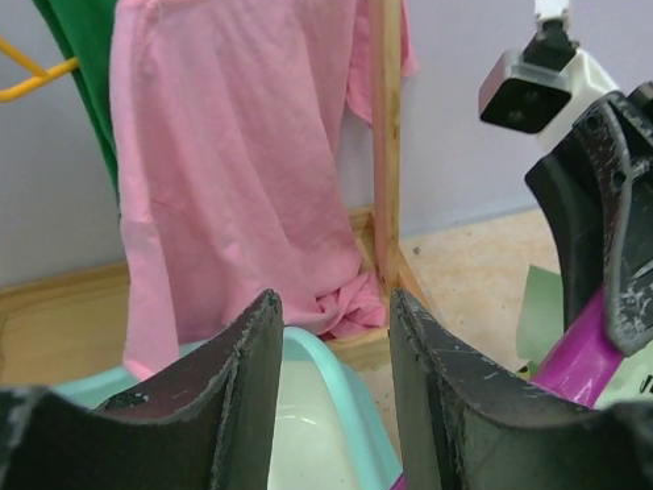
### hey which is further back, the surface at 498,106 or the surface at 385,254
the surface at 385,254

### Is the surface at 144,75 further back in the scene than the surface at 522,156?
no

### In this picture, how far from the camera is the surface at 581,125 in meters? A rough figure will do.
0.25m

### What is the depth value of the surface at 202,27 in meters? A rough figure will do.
0.33m

